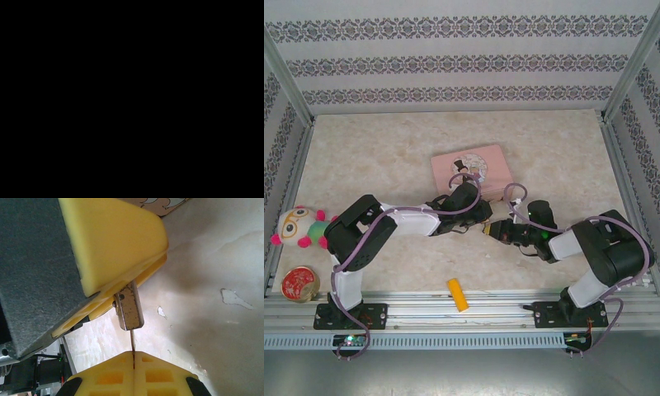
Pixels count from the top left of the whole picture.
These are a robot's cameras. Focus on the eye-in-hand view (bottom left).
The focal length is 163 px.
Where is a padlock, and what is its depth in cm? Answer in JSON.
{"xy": [128, 309], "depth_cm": 7.3}
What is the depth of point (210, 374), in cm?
8.5
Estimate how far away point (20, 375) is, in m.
0.376
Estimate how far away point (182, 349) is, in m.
0.102
